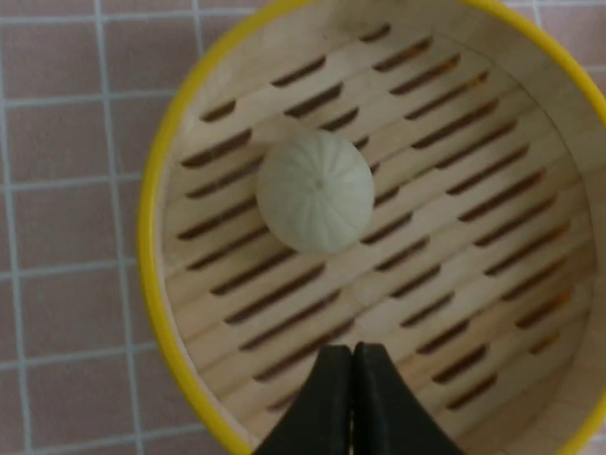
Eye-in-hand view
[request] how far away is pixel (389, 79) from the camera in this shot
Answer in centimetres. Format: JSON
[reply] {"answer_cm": 28.1}
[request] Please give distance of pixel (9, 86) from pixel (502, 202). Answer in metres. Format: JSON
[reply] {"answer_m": 0.248}
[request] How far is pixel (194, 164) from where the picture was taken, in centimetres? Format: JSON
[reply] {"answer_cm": 26.9}
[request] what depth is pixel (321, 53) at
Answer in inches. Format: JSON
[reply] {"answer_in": 11.0}
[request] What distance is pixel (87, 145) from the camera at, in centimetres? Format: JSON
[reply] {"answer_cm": 28.8}
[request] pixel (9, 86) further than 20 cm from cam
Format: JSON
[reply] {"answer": true}
